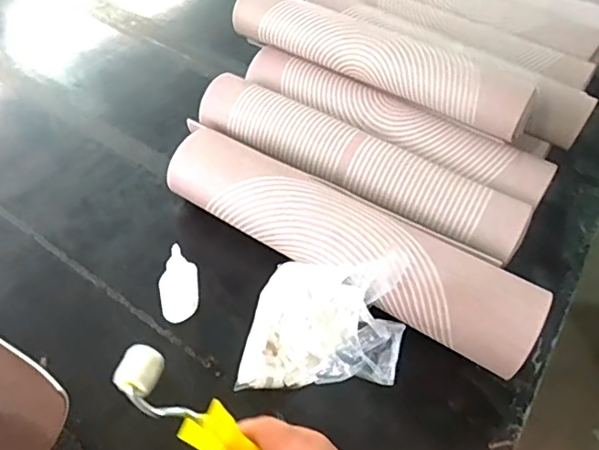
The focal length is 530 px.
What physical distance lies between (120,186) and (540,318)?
0.574m

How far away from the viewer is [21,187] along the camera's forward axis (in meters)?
0.740

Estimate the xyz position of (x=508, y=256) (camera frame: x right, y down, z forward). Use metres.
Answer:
(0.251, 0.038, 0.652)

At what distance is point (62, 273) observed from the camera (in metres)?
0.643

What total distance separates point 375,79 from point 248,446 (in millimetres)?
592

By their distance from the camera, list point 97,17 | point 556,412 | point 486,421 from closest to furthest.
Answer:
1. point 486,421
2. point 97,17
3. point 556,412

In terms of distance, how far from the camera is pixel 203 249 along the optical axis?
2.298 ft

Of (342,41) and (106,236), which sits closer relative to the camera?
(106,236)

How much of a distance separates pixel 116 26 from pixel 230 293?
73.7 centimetres

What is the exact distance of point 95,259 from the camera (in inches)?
26.93

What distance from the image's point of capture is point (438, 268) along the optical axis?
602 mm

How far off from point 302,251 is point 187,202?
197mm

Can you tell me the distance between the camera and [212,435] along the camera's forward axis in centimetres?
40.4

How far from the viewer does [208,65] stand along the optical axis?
1032 mm

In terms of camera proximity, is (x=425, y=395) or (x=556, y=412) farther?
(x=556, y=412)

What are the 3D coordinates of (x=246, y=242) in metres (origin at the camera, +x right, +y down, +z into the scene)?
(-0.073, 0.024, 0.725)

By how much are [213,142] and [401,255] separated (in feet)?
1.015

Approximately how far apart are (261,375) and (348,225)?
0.199m

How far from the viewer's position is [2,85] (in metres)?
0.890

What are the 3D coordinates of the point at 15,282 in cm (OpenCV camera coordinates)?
(-34.2, 6.9, 62.6)

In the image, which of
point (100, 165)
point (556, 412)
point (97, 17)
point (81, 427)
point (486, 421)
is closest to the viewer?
point (81, 427)

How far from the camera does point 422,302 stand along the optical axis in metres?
0.592
